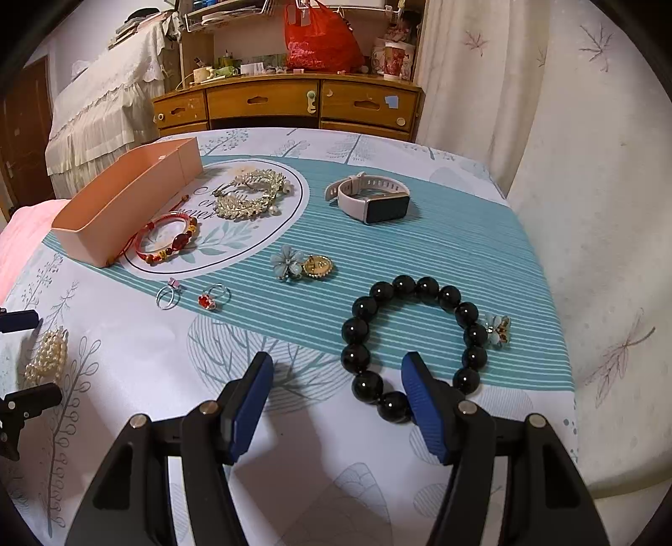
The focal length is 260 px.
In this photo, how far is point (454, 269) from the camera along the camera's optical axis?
181 millimetres

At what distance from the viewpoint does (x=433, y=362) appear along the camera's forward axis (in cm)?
13.3

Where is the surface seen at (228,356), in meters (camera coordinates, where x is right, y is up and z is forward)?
(-0.059, -0.036, 0.128)

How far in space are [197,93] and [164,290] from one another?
1.10 metres

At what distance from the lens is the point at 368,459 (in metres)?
0.10

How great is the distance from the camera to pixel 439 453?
0.209 feet

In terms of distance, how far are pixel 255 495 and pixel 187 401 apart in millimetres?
59

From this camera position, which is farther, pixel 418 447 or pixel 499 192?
pixel 499 192

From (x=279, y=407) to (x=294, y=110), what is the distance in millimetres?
988

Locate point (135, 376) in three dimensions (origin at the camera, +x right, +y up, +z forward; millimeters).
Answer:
(-120, -52, 111)

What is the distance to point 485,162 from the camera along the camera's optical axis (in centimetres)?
38.5

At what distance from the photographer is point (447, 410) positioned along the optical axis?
2.84 inches

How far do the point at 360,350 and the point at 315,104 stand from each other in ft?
3.08

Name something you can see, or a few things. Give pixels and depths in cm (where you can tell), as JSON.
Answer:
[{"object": "red cord bracelet", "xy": [167, 241]}, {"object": "small charm", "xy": [499, 330], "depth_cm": 13.3}, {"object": "flower brooch", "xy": [300, 264], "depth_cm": 16.3}, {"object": "black bead bracelet", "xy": [415, 340]}, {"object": "pink smartwatch", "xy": [370, 197]}, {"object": "gold leaf bracelet", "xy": [251, 197]}]

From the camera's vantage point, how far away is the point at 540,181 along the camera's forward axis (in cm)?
19.4

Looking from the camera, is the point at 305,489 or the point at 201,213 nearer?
the point at 305,489

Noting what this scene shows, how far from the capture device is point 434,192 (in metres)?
0.26

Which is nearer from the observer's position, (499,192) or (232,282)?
(232,282)
